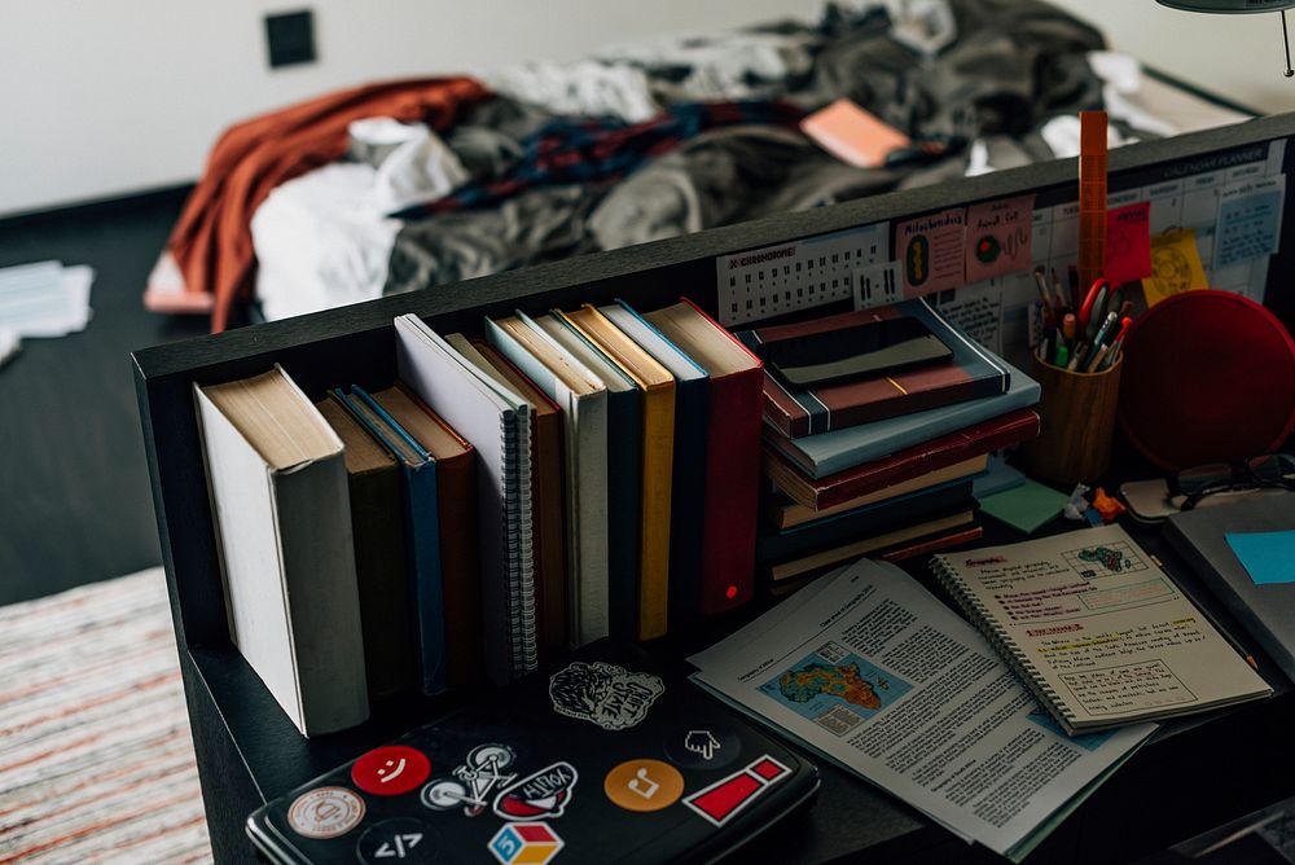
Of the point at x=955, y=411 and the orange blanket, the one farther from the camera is the orange blanket.
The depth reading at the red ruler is 1.66 m.
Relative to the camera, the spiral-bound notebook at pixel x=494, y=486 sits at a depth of 1.37 m.
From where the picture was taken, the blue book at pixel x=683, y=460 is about 1.45 m away.
